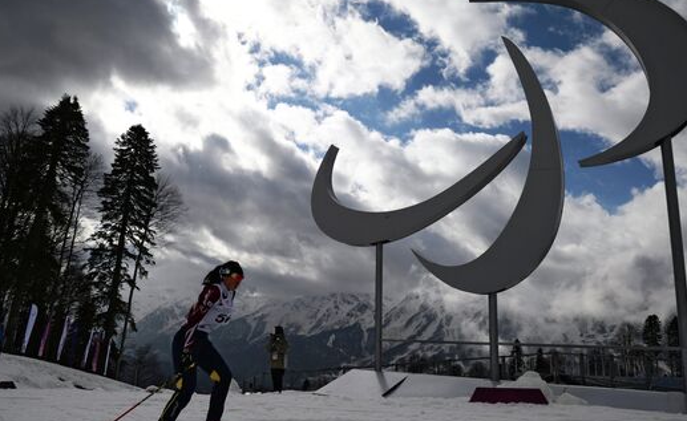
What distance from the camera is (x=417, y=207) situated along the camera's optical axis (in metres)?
13.8

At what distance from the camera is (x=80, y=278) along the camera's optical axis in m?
30.9

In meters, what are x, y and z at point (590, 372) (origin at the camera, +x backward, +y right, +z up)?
(-11.34, 5.62, -3.69)

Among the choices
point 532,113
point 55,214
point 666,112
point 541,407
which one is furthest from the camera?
point 55,214

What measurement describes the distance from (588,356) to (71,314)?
102 ft

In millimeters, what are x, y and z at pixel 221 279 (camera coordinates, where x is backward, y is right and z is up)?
(-5523, -1319, -752)

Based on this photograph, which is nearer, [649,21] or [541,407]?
[541,407]

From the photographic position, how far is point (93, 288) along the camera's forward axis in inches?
1045

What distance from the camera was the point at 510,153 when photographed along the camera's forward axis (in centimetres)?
1296

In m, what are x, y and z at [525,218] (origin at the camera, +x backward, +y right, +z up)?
(-11.98, 4.32, -0.20)

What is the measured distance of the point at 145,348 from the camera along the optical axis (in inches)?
2497

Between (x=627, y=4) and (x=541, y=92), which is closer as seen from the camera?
(x=627, y=4)

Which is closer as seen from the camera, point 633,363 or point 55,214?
point 633,363

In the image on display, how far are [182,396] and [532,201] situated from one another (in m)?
9.45

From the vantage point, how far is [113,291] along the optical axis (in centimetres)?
2599

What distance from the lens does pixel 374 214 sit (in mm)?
14658

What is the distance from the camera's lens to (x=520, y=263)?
38.7 ft

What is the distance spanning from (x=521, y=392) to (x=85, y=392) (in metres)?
10.9

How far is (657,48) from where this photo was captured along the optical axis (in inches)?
413

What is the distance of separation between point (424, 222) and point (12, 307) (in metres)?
20.0

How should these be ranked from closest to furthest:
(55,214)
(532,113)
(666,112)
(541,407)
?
1. (541,407)
2. (666,112)
3. (532,113)
4. (55,214)

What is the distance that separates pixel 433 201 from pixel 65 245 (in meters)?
22.3

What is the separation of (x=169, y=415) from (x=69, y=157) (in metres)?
24.9
